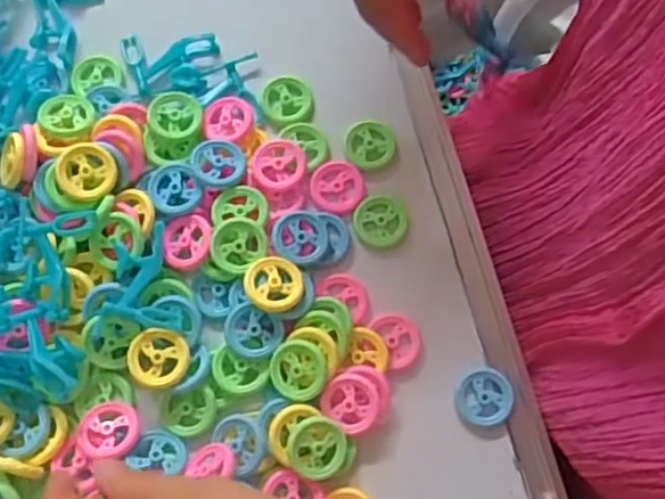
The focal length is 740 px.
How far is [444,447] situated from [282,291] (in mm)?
113

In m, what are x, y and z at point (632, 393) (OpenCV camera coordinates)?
(0.135, 0.065, 0.332)

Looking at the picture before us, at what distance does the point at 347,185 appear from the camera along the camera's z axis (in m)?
0.404

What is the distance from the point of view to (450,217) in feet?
1.337

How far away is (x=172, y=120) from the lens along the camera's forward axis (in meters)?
0.402

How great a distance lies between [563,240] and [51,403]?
0.882ft

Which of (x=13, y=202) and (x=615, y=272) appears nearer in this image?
(x=615, y=272)

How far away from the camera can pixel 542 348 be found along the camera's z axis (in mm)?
379

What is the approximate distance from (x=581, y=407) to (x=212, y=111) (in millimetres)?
247

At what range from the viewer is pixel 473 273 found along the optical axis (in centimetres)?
40.1

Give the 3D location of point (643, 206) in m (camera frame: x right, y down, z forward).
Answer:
(0.137, -0.019, 0.324)

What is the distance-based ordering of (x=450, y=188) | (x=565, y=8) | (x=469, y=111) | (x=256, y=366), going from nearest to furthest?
1. (x=256, y=366)
2. (x=450, y=188)
3. (x=469, y=111)
4. (x=565, y=8)

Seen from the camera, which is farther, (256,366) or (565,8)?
(565,8)

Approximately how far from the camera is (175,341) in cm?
36.8

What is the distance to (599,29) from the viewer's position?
37.7 cm

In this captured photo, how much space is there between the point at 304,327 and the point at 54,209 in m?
0.143

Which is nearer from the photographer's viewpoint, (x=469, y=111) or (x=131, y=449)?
(x=131, y=449)

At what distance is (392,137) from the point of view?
0.409 meters

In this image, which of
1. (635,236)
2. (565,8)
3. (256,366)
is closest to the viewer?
(635,236)

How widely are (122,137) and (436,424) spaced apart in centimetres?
22.1

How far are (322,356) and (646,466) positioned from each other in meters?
0.153

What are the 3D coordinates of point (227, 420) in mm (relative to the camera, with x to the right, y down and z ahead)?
(-52, 85, 365)

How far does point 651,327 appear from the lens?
316mm
